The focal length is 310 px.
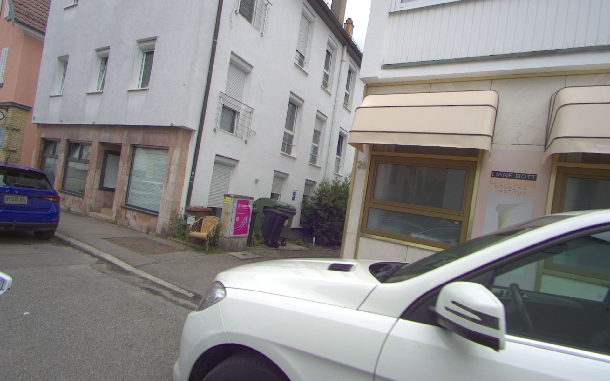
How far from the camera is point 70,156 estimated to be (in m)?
11.2

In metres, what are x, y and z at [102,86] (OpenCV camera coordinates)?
(-6.93, -3.69, 10.66)

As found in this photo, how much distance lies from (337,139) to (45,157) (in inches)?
478

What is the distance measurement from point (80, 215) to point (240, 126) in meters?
5.88

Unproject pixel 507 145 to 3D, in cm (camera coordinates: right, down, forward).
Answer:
(278, -72, 434)

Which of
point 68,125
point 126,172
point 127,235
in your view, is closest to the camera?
point 127,235

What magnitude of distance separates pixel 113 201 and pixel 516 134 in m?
11.3

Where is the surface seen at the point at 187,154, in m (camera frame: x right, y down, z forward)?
(-3.10, -1.13, 8.20)

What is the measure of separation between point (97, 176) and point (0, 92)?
393 inches

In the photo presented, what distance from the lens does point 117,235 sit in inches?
307

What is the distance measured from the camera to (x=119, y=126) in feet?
31.1

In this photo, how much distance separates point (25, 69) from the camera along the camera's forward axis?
14.2m

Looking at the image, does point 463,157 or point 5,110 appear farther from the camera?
point 5,110

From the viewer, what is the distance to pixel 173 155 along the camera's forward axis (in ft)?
26.7

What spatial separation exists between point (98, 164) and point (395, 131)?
9772 mm

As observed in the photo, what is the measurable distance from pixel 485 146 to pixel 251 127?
746 cm

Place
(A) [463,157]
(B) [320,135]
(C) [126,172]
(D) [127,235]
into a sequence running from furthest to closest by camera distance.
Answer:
(B) [320,135], (C) [126,172], (D) [127,235], (A) [463,157]

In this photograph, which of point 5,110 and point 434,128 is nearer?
point 434,128

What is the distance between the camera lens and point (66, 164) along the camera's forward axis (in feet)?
36.6

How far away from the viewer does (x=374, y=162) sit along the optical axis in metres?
5.23

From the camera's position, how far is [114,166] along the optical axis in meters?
10.6

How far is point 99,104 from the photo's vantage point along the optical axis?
32.7ft

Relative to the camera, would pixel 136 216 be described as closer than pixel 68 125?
Yes
